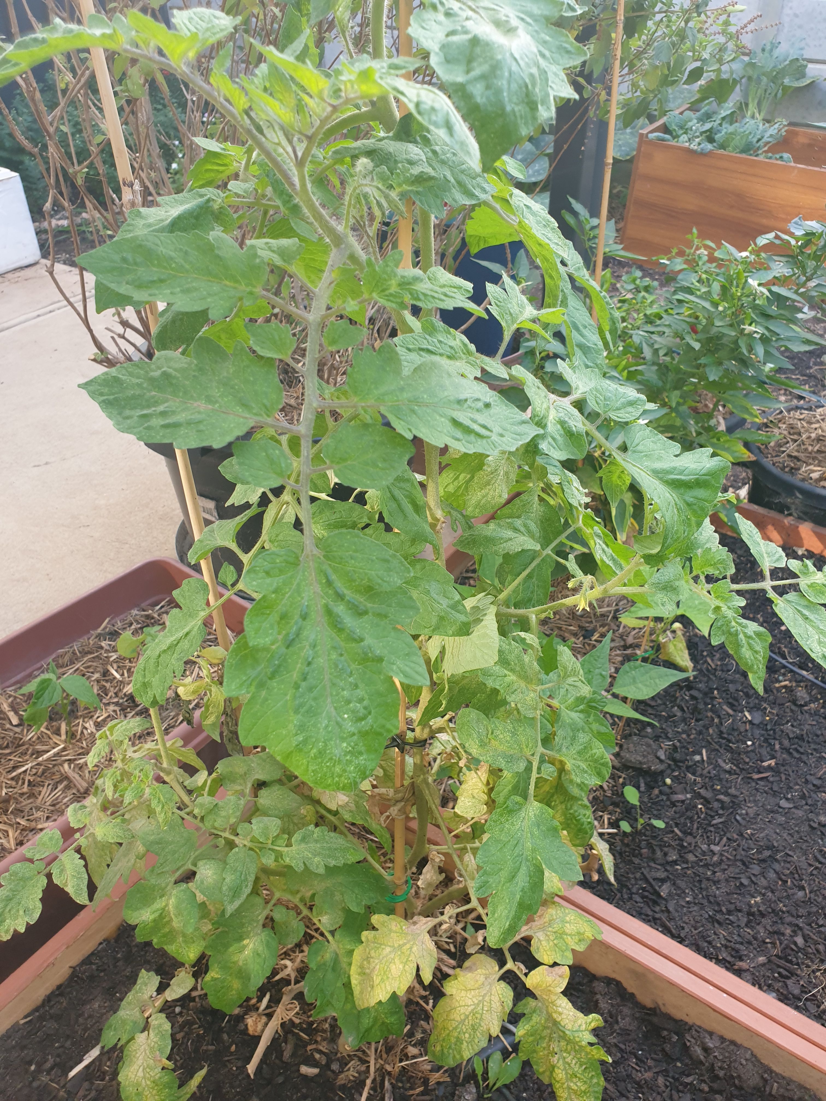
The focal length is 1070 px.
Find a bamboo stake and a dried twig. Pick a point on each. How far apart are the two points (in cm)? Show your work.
Bamboo stake: at (400, 821), depth ~ 94.9 cm
Dried twig: at (272, 1027), depth ~ 97.9 cm
Gap across the image ~ 23.0 cm
Depth gap = 97.9 - 94.9 = 3.0 cm
Straight-line distance = sqrt(gap across the image**2 + depth gap**2) = sqrt(23.0**2 + 3.0**2) = 23.2 cm
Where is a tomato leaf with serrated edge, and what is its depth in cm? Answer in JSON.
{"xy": [468, 1011], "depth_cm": 86.3}
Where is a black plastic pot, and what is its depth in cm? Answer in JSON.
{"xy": [218, 499], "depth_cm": 157.0}
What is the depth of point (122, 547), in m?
1.978
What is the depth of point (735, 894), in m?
1.213
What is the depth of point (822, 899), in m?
1.206
